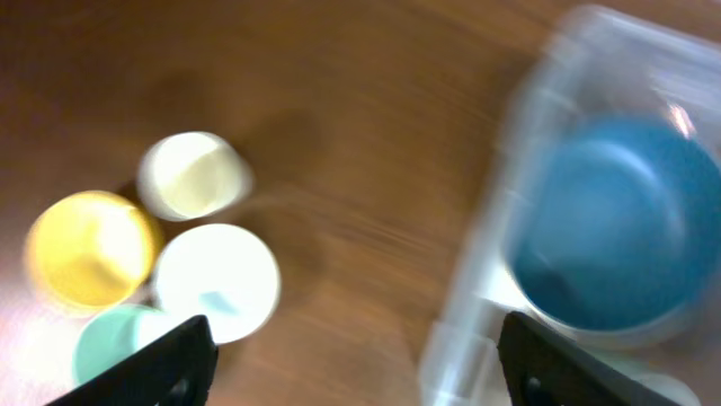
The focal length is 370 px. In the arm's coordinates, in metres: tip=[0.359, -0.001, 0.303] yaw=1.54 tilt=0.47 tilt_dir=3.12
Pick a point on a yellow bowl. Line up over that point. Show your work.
Yellow bowl: at (94, 243)
Going straight down, the gripper lands at: (360, 238)
Offset right in the picture ≈ -0.303 m
Offset up in the picture ≈ -0.008 m
Picture right, in the arm's axes = (cos(yaw), sin(yaw)) = (cos(1.54), sin(1.54)) = (0.031, 1.000)
Picture up, in the arm's axes = (-sin(yaw), cos(yaw)) = (-1.000, 0.031)
Move = offset right * picture right + offset up * picture up = -0.303 * (0.031, 1.000) + (-0.008) * (-1.000, 0.031) = (-0.001, -0.303) m
Goal = tip + move = (0.359, -0.001) + (-0.001, -0.303) = (0.358, -0.304) m
Length of the move = sqrt((-0.001)^2 + (-0.303)^2) = 0.303 m
Lined up before the move (within 0.02 m)? 0.303 >= 0.02, so no
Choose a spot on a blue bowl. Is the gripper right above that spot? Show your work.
Blue bowl: at (614, 259)
Going straight down, the gripper lands at: (360, 238)
Offset right in the picture ≈ 0.268 m
Offset up in the picture ≈ -0.019 m
Picture right, in the arm's axes = (cos(yaw), sin(yaw)) = (cos(1.54), sin(1.54)) = (0.031, 1.000)
Picture up, in the arm's axes = (-sin(yaw), cos(yaw)) = (-1.000, 0.031)
Move = offset right * picture right + offset up * picture up = 0.268 * (0.031, 1.000) + (-0.019) * (-1.000, 0.031) = (0.027, 0.267) m
Goal = tip + move = (0.359, -0.001) + (0.027, 0.267) = (0.386, 0.266) m
Length of the move = sqrt(0.027^2 + 0.267^2) = 0.268 m
Lined up (within 0.02 m)? 0.268 >= 0.02, so no
